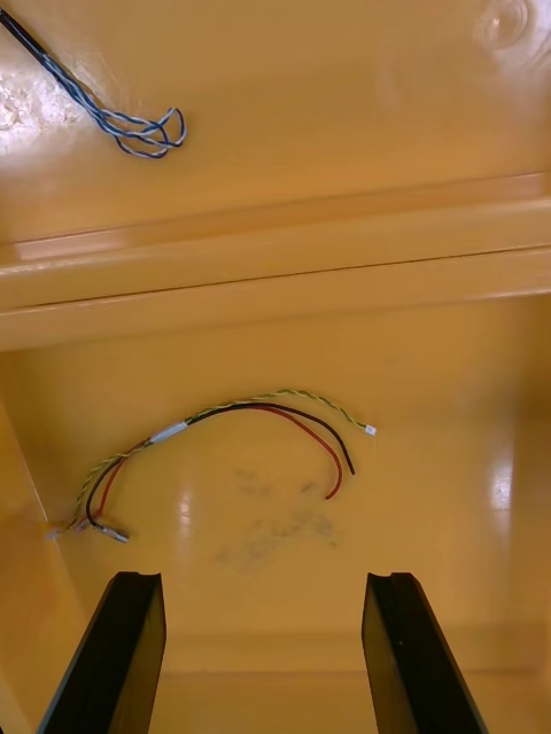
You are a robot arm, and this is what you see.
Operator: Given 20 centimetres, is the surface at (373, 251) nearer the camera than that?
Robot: yes
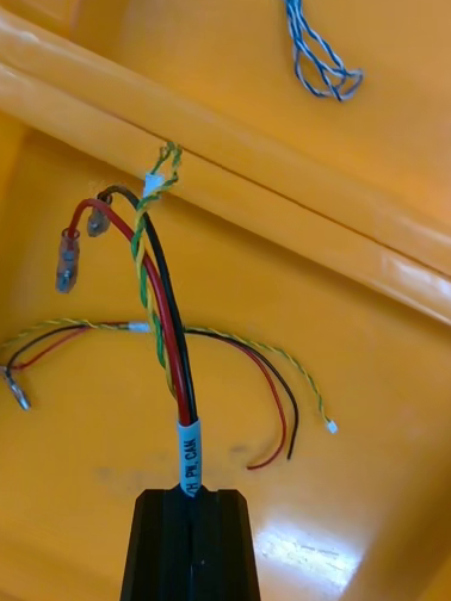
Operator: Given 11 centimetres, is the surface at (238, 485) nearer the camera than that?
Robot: no
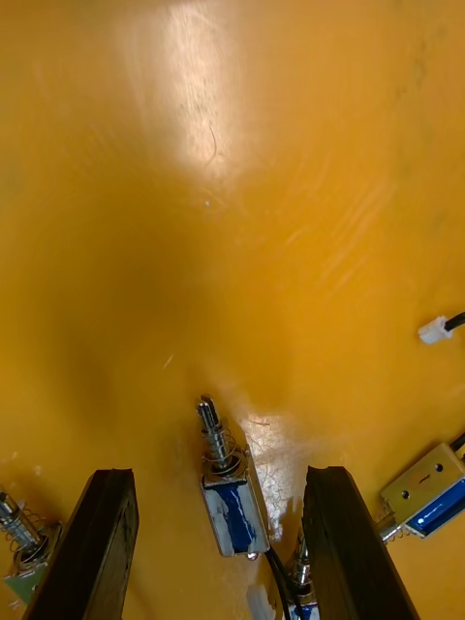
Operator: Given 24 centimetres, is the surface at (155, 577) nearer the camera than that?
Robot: yes
